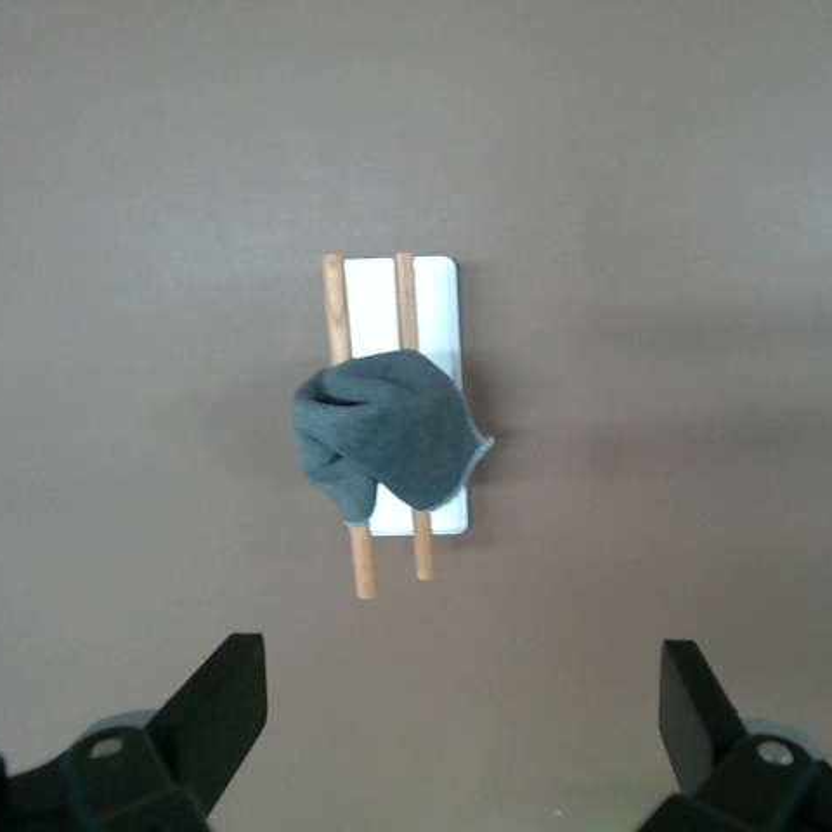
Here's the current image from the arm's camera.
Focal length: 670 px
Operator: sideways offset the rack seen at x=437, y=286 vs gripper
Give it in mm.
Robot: From here, 48 millimeters left.
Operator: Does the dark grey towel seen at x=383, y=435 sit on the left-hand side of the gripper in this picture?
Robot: yes
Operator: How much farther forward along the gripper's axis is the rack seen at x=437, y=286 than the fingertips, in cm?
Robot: 40.0 centimeters forward.
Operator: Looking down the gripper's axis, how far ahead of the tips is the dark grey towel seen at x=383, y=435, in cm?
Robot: Approximately 25.7 centimeters.
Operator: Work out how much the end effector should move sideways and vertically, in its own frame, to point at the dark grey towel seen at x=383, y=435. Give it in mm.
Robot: Move 67 millimeters left and 32 millimeters up.
